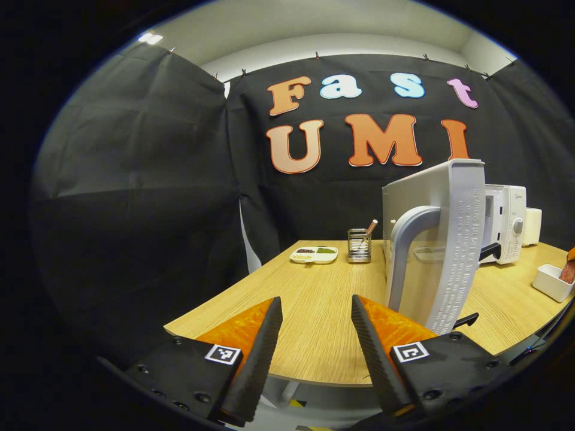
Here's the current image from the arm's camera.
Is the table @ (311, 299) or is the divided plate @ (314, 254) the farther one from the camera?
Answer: the divided plate
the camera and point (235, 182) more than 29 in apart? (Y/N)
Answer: Y
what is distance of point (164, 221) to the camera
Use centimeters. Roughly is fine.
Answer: about 63 cm
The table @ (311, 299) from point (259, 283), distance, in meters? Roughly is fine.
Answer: about 0.16 m
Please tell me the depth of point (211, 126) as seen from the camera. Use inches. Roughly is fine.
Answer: about 36 in
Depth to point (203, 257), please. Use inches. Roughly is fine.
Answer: about 32 in
